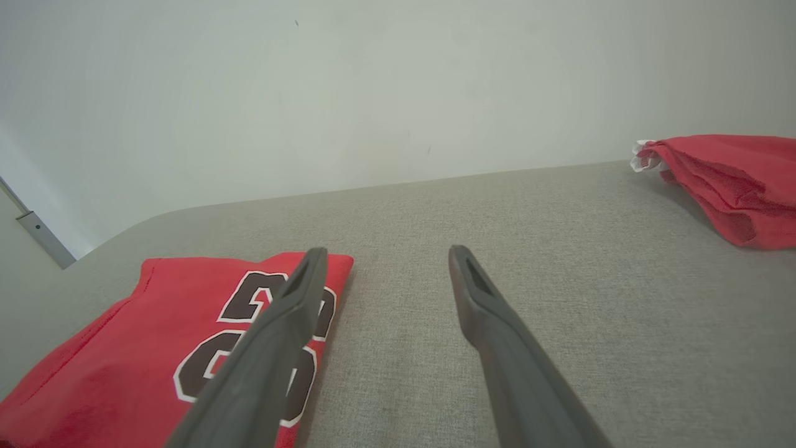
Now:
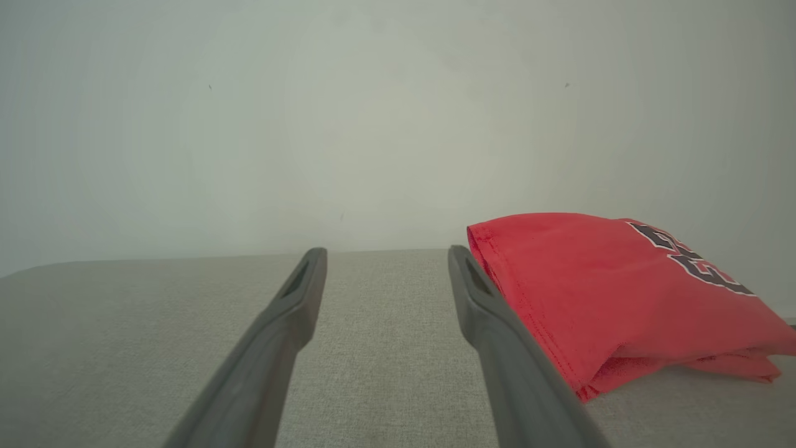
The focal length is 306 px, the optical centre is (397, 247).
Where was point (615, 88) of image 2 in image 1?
out of view
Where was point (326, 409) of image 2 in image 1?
hidden
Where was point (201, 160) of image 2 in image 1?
[292, 102]
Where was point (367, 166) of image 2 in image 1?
[456, 88]
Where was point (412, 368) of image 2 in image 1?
[558, 258]
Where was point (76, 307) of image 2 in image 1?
[219, 232]
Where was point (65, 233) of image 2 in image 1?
[179, 186]
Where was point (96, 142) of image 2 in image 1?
[197, 95]
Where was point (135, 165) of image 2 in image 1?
[234, 114]
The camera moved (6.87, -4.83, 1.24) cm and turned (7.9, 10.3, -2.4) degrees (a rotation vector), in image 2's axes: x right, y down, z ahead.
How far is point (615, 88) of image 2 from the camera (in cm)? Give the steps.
In image 1: out of view, so can't triangulate
Depth by eye ≈ 47.8 cm
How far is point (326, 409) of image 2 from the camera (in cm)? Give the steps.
In image 1: hidden, so can't triangulate
Depth by eye ≈ 21.3 cm
